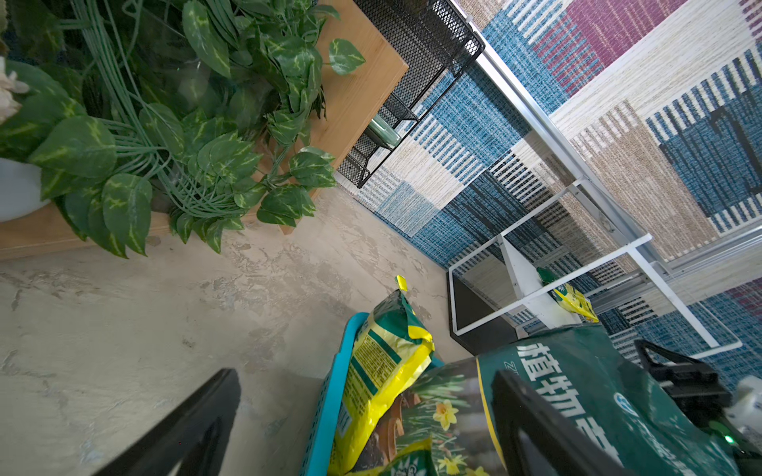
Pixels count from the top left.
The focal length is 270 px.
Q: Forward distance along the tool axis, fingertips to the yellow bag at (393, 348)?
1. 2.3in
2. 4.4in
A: 2
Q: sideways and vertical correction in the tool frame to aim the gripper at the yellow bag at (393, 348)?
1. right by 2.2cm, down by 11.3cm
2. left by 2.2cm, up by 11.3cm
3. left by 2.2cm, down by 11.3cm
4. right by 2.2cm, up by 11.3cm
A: 1
